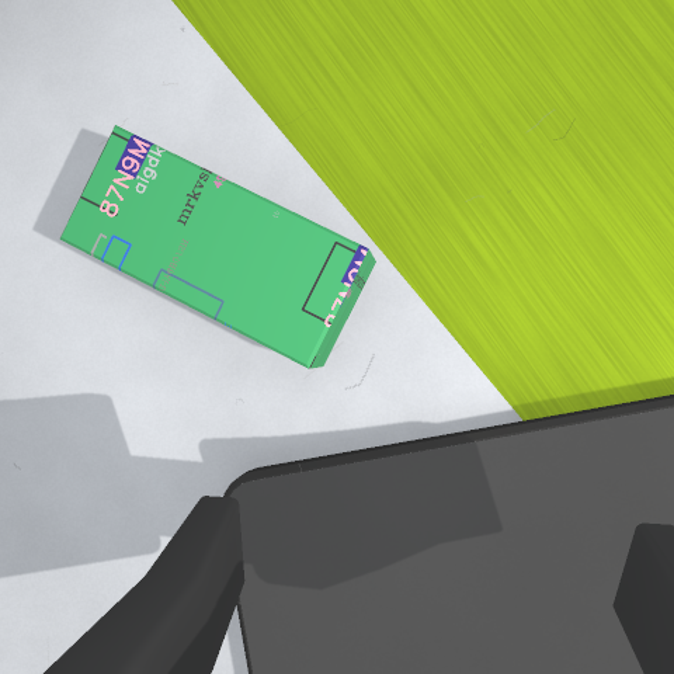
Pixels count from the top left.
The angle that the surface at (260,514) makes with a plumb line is 90°.
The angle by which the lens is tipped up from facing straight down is 10°.
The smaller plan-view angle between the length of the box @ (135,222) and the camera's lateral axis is 27°.
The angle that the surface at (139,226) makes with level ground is 0°.
